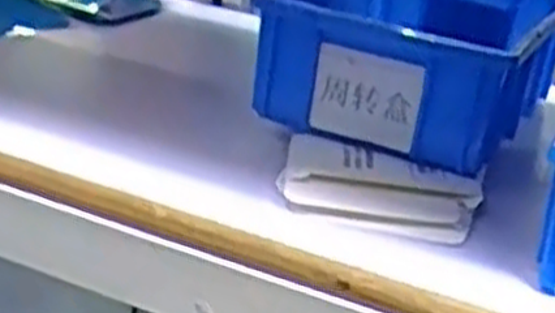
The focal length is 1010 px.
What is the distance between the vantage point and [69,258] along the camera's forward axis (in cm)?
48.6

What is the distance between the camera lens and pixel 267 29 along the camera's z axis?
0.47 meters

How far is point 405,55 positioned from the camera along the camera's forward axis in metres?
0.46

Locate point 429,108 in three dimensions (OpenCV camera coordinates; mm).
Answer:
(69, -22, 460)

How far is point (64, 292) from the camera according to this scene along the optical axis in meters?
0.59

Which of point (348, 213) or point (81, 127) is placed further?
point (81, 127)

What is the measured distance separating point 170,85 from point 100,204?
27.9 cm

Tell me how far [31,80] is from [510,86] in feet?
1.14

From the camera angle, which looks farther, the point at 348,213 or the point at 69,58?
the point at 69,58

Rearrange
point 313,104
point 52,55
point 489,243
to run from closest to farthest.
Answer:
1. point 489,243
2. point 313,104
3. point 52,55

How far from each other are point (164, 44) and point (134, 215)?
27.6 centimetres

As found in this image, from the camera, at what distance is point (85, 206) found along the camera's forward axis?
47.3 centimetres

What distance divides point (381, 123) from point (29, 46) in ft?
0.91

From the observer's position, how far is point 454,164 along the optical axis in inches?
18.22

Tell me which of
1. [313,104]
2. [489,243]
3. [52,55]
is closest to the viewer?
[489,243]

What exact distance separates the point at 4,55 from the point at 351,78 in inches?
10.47

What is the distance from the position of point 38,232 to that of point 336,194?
5.68 inches

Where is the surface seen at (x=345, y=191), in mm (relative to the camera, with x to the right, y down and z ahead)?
(30, 15, 449)

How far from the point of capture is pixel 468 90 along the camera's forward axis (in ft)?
1.48

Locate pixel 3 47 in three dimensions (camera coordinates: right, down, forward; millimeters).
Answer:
(-171, -68, 636)

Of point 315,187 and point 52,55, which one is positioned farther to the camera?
point 52,55

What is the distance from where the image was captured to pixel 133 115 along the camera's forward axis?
2.437 ft

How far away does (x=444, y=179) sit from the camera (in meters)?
0.46
